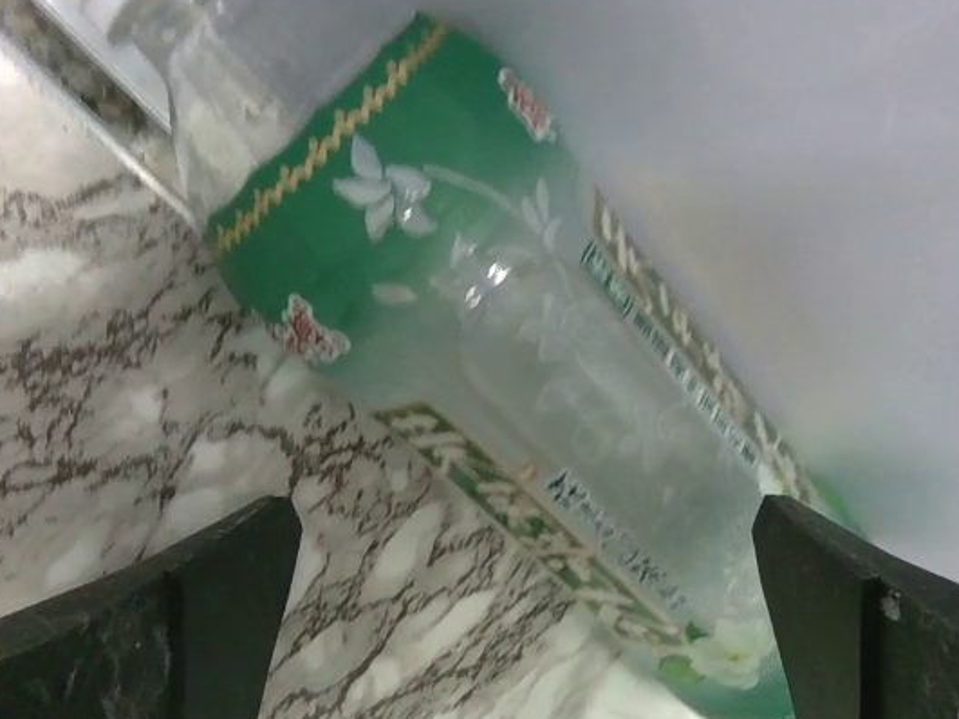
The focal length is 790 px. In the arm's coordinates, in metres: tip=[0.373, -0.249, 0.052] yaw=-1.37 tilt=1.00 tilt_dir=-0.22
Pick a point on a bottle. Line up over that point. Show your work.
Bottle: at (425, 248)
Going straight down, the gripper lands at: (516, 511)
Error right in the image: about -0.028 m
Error up in the image: about 0.043 m
Image right, in the arm's axes = (cos(yaw), sin(yaw)) = (cos(-1.37), sin(-1.37)) = (0.199, -0.980)
Image up, in the arm's axes = (-sin(yaw), cos(yaw)) = (0.980, 0.199)
Move = error right * image right + error up * image up = -0.028 * (0.199, -0.980) + 0.043 * (0.980, 0.199) = (0.037, 0.036) m
New position = tip + move = (0.373, -0.249) + (0.037, 0.036) = (0.410, -0.213) m
Distance to move = sqrt(0.037^2 + 0.036^2) = 0.052 m
Lined up to begin with (within 0.02 m)? 0.052 >= 0.02, so no
